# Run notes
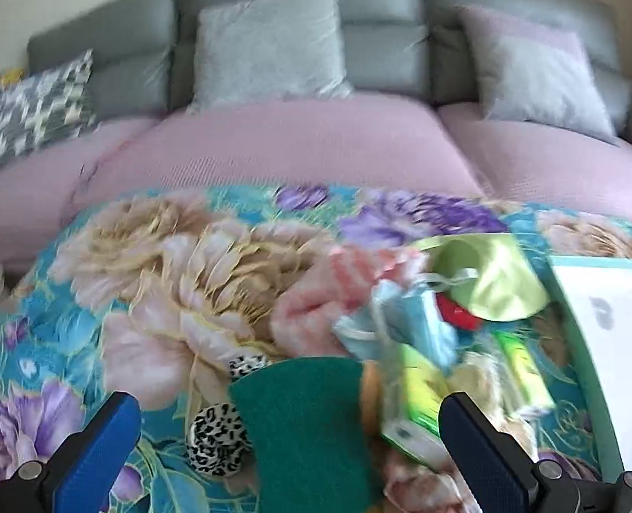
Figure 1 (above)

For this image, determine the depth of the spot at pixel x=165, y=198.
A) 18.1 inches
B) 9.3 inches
A)

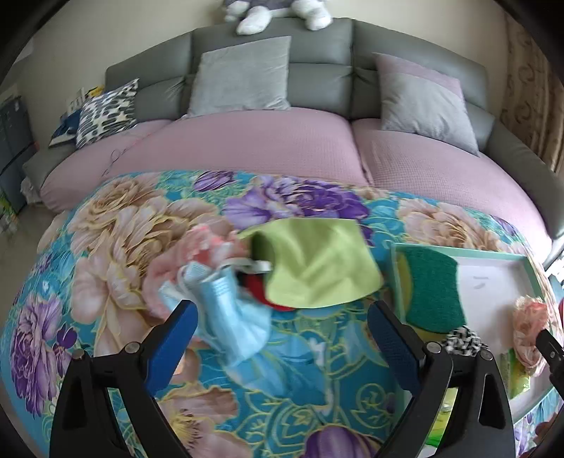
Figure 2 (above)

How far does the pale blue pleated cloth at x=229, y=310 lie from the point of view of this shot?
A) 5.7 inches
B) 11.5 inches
A)

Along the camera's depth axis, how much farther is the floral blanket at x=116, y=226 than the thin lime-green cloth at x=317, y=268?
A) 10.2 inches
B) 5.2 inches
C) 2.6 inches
C)

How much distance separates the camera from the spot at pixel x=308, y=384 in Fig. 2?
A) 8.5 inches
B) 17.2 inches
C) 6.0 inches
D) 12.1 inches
C)

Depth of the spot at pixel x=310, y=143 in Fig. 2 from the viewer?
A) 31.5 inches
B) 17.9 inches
B)

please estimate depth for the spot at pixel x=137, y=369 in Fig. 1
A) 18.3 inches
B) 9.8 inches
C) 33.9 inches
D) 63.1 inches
B)

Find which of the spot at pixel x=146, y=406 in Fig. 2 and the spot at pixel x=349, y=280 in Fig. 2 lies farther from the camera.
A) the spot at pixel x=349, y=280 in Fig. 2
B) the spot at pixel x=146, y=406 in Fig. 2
A)

